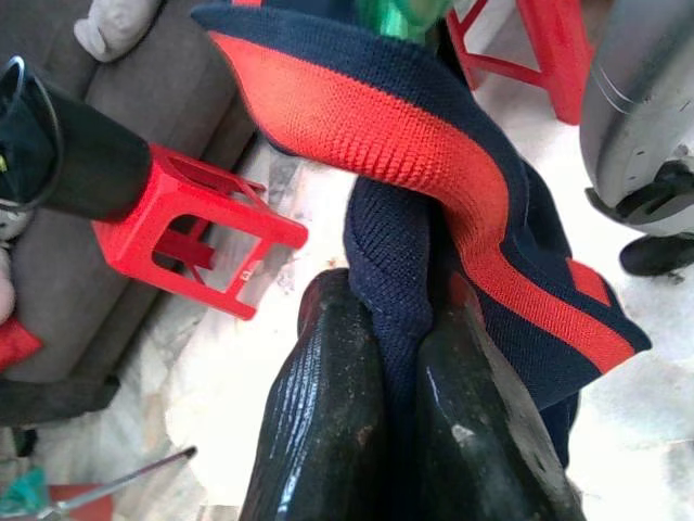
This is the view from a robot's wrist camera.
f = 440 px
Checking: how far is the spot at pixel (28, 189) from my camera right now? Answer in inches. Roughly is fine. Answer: 34 in
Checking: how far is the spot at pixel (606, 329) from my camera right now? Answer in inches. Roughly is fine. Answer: 5 in
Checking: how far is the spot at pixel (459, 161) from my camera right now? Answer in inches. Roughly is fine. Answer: 3 in
